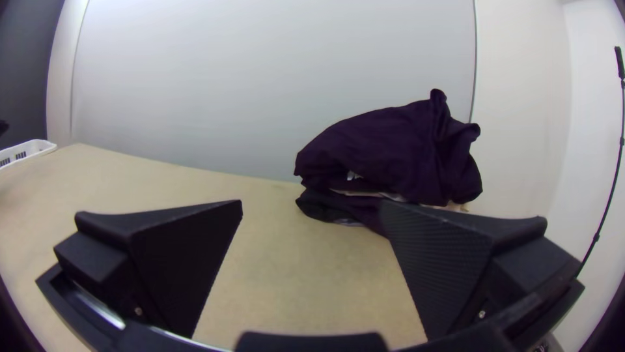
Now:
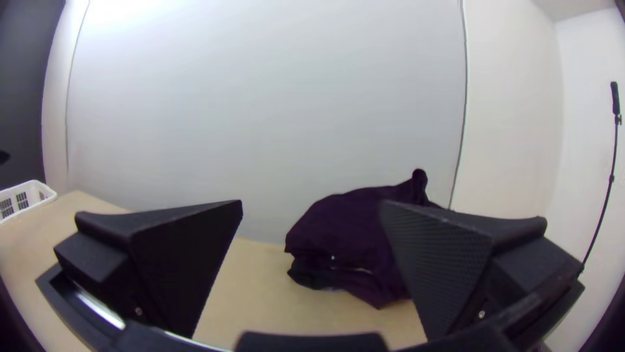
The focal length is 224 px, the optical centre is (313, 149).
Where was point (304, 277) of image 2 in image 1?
[315, 207]
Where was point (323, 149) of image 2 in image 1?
[336, 88]
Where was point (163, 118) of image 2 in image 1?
[173, 62]
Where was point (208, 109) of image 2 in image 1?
[220, 49]
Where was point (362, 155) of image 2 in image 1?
[375, 97]
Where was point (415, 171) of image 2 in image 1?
[433, 91]
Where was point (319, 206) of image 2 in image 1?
[334, 126]
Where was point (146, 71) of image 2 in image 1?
[159, 19]
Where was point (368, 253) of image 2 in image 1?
[390, 164]
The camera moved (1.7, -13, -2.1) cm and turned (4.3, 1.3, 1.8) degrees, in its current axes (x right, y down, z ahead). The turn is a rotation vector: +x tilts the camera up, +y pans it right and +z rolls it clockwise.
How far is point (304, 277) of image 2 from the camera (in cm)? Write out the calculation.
In image 1: (315, 207)
Lens distortion: too large to triangulate
Estimated depth: about 41.0 cm
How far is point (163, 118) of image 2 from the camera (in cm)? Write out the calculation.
In image 1: (173, 62)
Lens distortion: too large to triangulate
Estimated depth: about 63.9 cm
